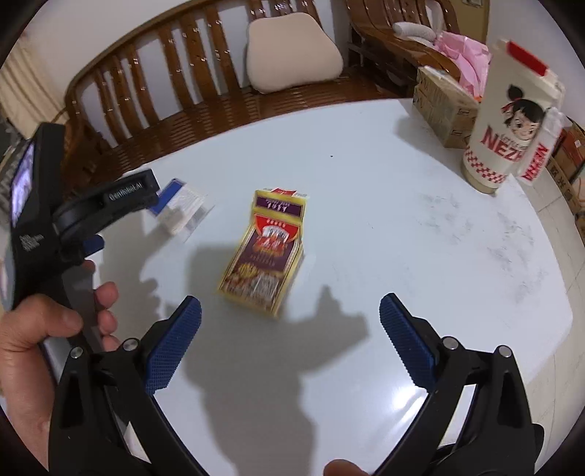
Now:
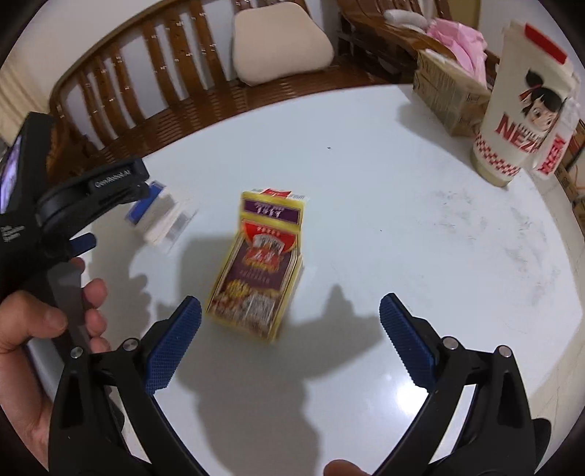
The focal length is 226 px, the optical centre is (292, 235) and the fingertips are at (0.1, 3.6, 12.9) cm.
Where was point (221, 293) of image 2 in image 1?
[233, 273]
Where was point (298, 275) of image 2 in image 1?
[299, 261]
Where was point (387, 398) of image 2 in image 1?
[379, 394]
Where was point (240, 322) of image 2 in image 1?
[248, 297]
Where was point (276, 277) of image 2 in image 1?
[281, 261]
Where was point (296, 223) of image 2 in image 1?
[299, 217]
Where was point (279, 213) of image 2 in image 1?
[285, 208]
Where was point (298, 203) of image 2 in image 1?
[301, 200]
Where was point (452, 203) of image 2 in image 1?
[439, 206]
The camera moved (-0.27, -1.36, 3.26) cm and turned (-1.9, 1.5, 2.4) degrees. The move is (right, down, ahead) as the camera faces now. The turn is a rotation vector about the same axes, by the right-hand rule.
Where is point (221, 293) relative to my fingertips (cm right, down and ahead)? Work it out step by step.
In image 1: (233, 273)
Lens distortion: small
Corrected for the turn = (233, 273) rotated by (1.9, -1.5, -2.4) degrees = (228, 268)
Parallax in y = 268 - 293 = -25 px
Pixels from centre = 268 - 235 = 33 px
Depth = (focal length * move down - pixels from centre * move ahead) / parallax = (226 * (-1.36) - 33 * 3.26) / (-25) = (-307.36 - 107.58) / (-25) = -414.94 / (-25) = 16.6 cm
Right of the camera ≈ -5.6 cm
Down from the camera ≈ 4.5 cm
Offset = (right, down, depth) - fingertips = (-5.6, 4.5, 16.6) - (0.1, 3.6, 12.9) = (-5.7, 0.9, 3.7) cm
If I closed now, would that point be between the fingertips? no
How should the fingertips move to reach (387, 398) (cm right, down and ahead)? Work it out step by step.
In image 1: (379, 394)
Lens distortion: too large to triangulate
Depth by eye ≈ 12.3 cm
Right of the camera ≈ 7.0 cm
Down from the camera ≈ 12.0 cm
Offset = (right, down, depth) - fingertips = (7.0, 12.0, 12.3) - (0.1, 3.6, 12.9) = (6.9, 8.4, -0.6) cm
If I closed now, would that point be between the fingertips? no
